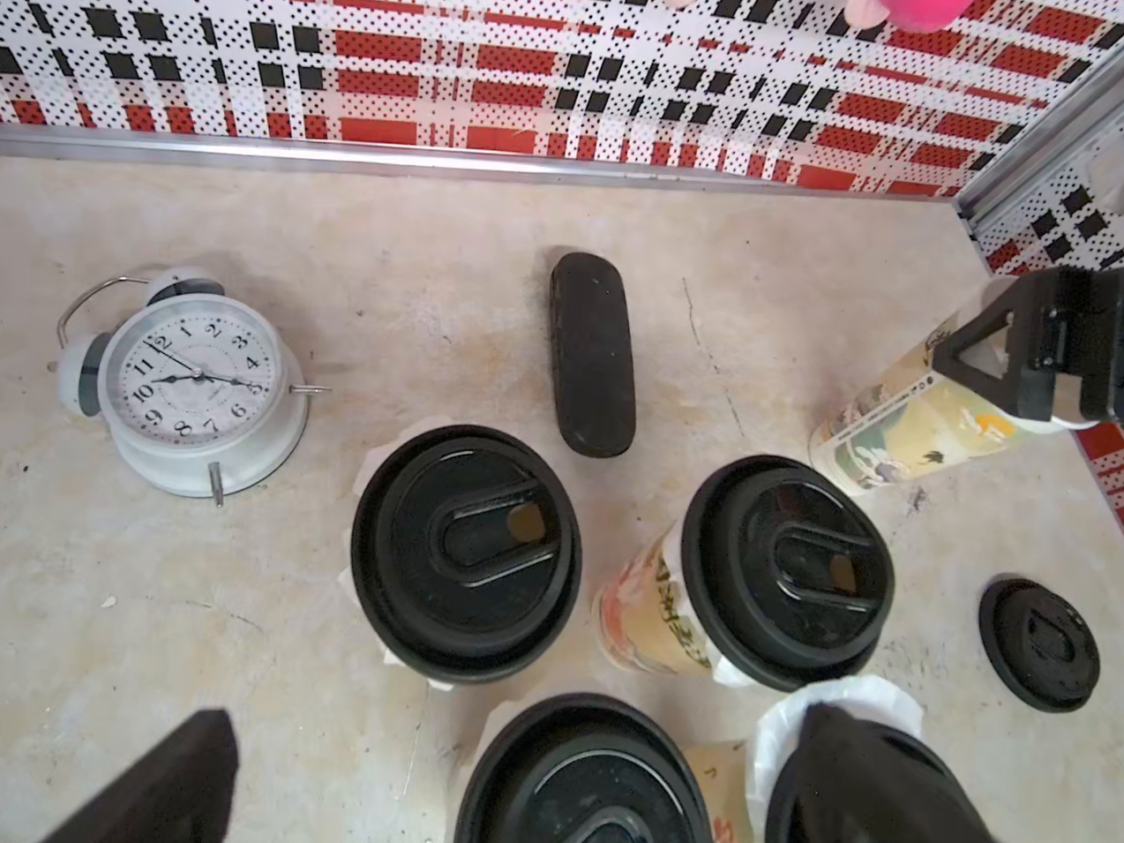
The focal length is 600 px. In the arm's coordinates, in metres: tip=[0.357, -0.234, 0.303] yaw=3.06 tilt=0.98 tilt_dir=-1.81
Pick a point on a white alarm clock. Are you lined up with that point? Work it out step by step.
White alarm clock: at (200, 389)
Where the gripper would land if lowered vertically: (402, 741)
Error right in the picture: about -0.138 m
Error up in the picture: about 0.177 m
Picture right, in the arm's axes = (cos(yaw), sin(yaw)) = (cos(3.06), sin(3.06)) = (-0.997, 0.082)
Picture up, in the arm's axes = (-sin(yaw), cos(yaw)) = (-0.082, -0.997)
Move = error right * picture right + error up * picture up = -0.138 * (-0.997, 0.082) + 0.177 * (-0.082, -0.997) = (0.123, -0.188) m
New position = tip + move = (0.357, -0.234) + (0.123, -0.188) = (0.480, -0.422) m
Distance to move = sqrt(0.123^2 + (-0.188)^2) = 0.225 m
Lined up (within 0.02 m)? 0.225 >= 0.02, so no
